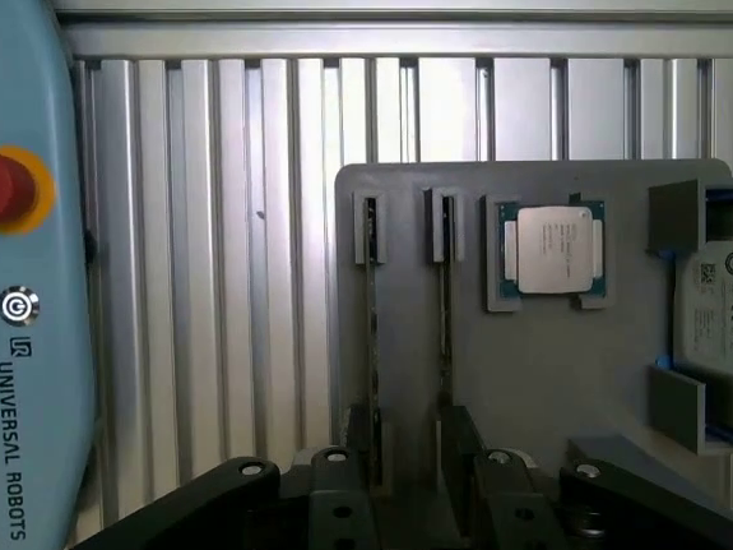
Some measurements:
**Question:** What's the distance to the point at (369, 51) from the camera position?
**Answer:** about 25.7 cm

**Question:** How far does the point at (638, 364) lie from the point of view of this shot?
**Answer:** about 26.2 cm

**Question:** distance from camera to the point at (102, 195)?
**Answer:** about 25.7 cm

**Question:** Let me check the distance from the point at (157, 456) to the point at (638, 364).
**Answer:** about 25.7 cm

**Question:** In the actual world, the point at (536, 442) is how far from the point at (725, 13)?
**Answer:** about 24.9 cm

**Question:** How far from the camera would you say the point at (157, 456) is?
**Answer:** about 26.3 cm

